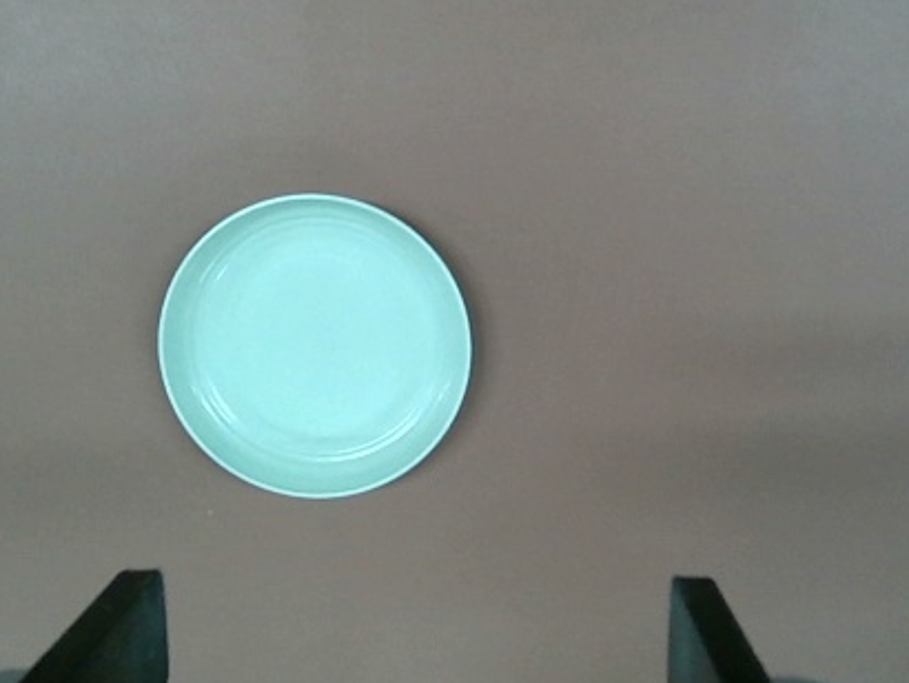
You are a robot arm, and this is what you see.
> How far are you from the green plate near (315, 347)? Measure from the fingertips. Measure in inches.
16.3 in
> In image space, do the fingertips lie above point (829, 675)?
yes
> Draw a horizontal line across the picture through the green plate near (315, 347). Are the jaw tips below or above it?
below
